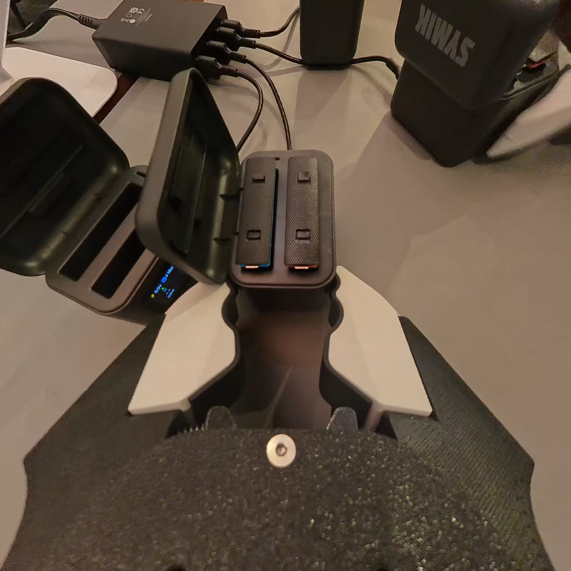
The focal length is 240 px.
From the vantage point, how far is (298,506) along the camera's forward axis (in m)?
0.04

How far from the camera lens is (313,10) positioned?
178mm

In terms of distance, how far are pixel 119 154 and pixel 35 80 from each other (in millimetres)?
36

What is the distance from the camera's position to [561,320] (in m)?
0.14

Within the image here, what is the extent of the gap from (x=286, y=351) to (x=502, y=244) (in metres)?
0.15

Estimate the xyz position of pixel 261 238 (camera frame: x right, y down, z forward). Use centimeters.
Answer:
(-1.0, -2.0, 10.2)

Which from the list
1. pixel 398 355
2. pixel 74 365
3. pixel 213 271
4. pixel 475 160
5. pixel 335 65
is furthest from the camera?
pixel 335 65

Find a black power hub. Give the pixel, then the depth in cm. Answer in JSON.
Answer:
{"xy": [157, 34], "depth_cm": 20.3}

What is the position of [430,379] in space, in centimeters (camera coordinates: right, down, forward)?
(4.1, 2.7, 6.8)

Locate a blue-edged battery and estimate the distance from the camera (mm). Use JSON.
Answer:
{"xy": [255, 213], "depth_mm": 106}

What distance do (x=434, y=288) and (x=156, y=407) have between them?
0.505ft

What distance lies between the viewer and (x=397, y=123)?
190mm

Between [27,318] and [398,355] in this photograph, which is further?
[27,318]

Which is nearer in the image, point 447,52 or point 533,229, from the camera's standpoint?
point 447,52

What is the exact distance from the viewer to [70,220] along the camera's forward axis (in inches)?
4.66

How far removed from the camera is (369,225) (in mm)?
163

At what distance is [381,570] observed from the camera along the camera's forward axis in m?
0.04

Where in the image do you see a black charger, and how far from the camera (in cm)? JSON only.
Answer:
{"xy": [328, 216], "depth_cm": 10.8}

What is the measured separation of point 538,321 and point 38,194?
0.867ft

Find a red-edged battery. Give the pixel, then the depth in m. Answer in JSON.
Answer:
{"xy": [301, 213], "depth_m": 0.105}

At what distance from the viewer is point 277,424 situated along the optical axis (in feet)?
0.42
